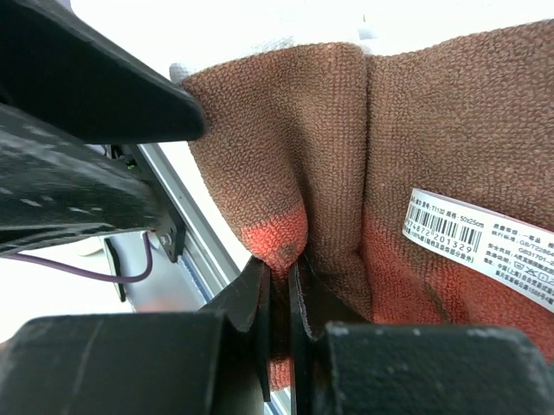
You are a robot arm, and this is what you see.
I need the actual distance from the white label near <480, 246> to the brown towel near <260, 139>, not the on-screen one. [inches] approx 2.9 in
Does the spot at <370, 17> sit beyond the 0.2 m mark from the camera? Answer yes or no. No.
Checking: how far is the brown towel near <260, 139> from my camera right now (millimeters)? Roughly 113 mm from the viewpoint.
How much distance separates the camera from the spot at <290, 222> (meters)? About 0.118 m from the camera.
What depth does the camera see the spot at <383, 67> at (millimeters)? Around 109 mm.
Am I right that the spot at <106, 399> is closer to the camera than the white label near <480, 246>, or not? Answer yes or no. Yes.
